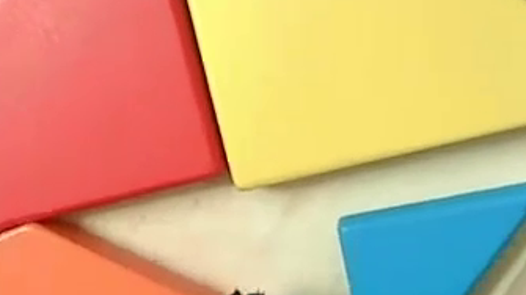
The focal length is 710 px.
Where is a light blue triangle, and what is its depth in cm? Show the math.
Location: (415, 258)
Endpoints: (376, 210), (475, 285)
Size in pixels = √((475 - 376)² + (285 - 210)²) = 124 px
True size ≈ 2.0 cm
Distance from the camera = focal length · true size / size in pixels = 710 · 2.0 / 124 = 11.5 cm
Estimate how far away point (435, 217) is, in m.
0.116
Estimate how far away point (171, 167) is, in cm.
12.0
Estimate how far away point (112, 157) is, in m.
0.121
